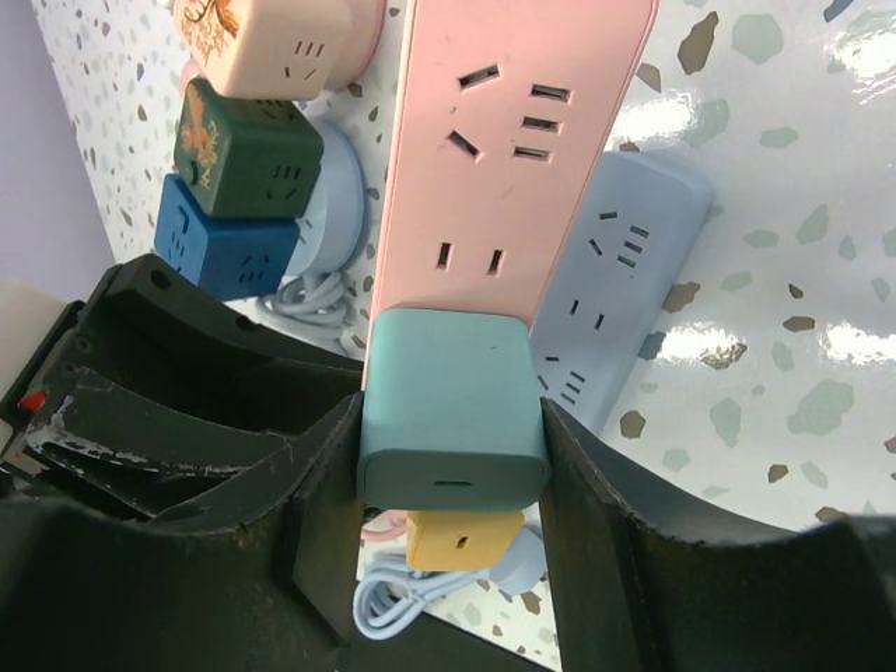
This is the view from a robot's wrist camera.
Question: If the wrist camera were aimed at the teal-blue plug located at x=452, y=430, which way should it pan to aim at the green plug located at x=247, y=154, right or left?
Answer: Left.

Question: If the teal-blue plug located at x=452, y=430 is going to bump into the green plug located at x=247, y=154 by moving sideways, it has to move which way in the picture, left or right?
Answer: Left.

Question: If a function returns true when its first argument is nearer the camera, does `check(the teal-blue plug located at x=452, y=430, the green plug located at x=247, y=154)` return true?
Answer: Yes.

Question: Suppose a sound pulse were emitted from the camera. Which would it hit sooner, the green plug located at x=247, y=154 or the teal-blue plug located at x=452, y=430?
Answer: The teal-blue plug.

